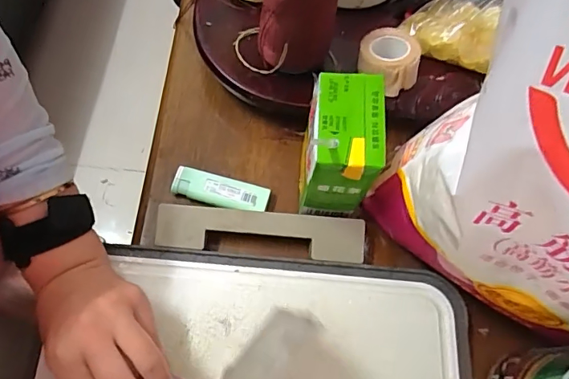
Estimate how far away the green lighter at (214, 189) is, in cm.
37.4
